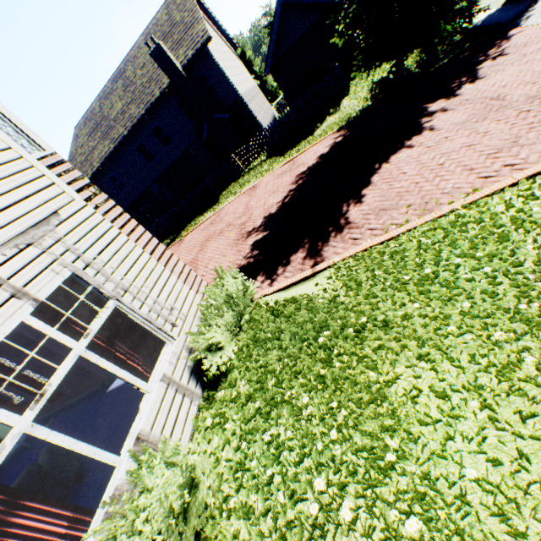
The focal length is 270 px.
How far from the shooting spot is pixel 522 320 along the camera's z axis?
3.04m

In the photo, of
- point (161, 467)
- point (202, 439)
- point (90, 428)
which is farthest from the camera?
point (90, 428)

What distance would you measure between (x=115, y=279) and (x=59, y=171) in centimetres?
260

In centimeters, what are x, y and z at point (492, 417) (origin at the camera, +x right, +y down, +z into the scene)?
(210, 139, 256)

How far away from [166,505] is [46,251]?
3495 millimetres

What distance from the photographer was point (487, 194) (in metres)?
4.75

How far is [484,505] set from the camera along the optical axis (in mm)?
2176

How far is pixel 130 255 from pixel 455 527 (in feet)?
17.4

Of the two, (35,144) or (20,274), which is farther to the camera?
(35,144)

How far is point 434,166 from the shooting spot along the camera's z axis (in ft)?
20.9

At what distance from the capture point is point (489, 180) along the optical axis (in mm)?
5047

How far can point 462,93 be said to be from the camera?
8461 mm

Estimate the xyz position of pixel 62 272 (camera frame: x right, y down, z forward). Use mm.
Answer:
(-2884, 29, 3760)

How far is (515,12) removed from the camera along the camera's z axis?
1083cm

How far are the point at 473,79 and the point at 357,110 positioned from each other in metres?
6.17

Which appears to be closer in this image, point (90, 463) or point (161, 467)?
point (161, 467)

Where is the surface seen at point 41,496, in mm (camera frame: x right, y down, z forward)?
(-2391, 2364, 2828)

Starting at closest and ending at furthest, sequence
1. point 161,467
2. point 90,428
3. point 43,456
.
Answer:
point 161,467, point 43,456, point 90,428

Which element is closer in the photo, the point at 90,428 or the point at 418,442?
the point at 418,442

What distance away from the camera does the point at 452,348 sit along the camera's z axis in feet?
10.7

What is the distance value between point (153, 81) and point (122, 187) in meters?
11.0

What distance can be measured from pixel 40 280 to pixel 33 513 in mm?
2547

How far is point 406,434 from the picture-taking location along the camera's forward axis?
2.78 m
